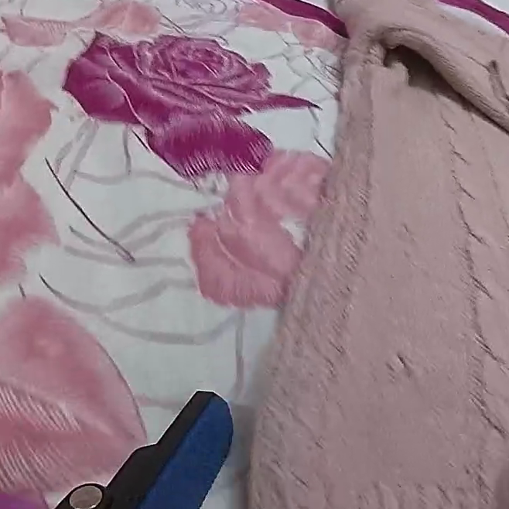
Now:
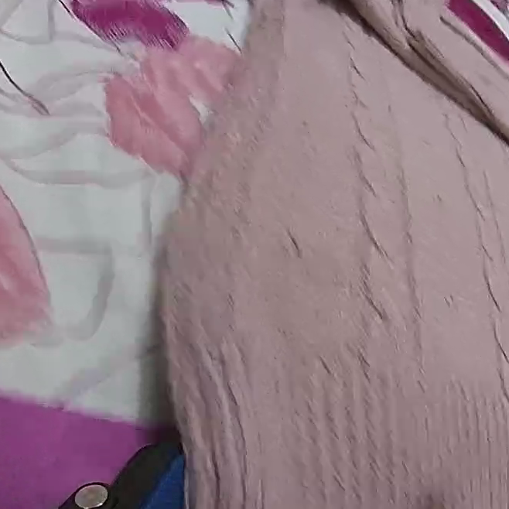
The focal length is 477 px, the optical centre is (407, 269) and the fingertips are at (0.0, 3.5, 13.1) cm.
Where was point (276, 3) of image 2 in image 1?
[363, 98]
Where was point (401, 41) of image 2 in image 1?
[502, 111]
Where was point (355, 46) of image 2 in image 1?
[454, 127]
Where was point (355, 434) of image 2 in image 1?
out of view
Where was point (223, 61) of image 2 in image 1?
[314, 171]
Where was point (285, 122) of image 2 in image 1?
[384, 229]
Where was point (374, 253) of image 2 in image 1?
[488, 359]
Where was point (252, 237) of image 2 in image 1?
[354, 367]
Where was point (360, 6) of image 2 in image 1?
[453, 82]
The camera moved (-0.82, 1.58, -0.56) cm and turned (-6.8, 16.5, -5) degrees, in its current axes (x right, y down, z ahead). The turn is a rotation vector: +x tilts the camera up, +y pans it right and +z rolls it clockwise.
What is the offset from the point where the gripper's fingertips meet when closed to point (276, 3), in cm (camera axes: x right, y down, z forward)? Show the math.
Match in image 1: (363, 98)
Lens distortion: too large to triangulate
Depth ≈ 17.5 cm
Right of the camera ≈ -5.6 cm
Down from the camera ≈ -11.3 cm
Offset = (right, down, depth) - fingertips = (-5.6, -11.3, 17.5) - (0.0, 3.5, 13.1) = (-5.6, -14.8, 4.4) cm
Between the fingers? no
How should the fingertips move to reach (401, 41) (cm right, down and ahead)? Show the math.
Match in image 1: (502, 111)
Lens distortion: too large to triangulate
Depth ≈ 25.6 cm
Right of the camera ≈ -0.3 cm
Down from the camera ≈ -13.3 cm
Offset = (right, down, depth) - fingertips = (-0.3, -13.3, 25.6) - (0.0, 3.5, 13.1) = (-0.3, -16.8, 12.5) cm
Between the fingers? no
